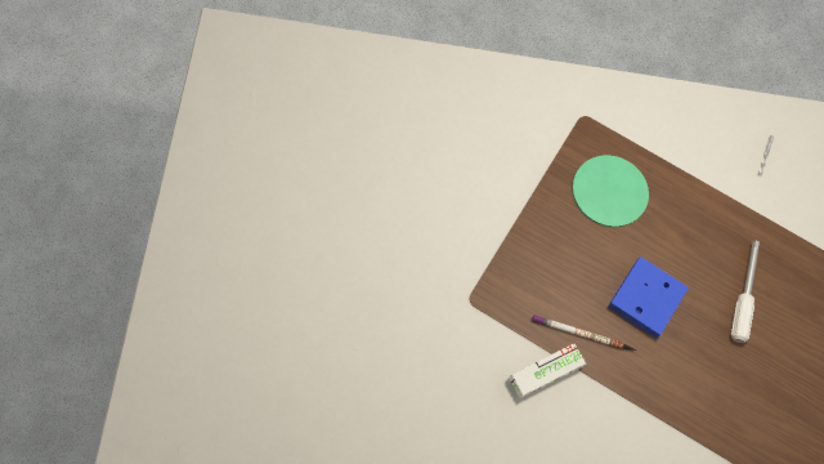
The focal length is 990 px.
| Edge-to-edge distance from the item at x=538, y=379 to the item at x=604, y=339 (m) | 0.014 meters |
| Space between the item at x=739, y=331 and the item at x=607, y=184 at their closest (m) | 0.131 meters |
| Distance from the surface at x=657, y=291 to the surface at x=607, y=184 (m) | 0.146 meters |
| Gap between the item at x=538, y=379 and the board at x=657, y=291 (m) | 0.066 meters |
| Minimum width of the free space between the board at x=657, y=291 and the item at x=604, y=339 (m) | 0.026 meters |
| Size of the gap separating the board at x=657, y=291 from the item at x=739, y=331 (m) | 0.059 meters |
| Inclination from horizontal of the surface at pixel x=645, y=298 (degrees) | 0 degrees |
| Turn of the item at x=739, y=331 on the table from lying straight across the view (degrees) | 73 degrees |
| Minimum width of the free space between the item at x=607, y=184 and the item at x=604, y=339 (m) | 0.135 meters |
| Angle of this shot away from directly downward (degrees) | 22 degrees |
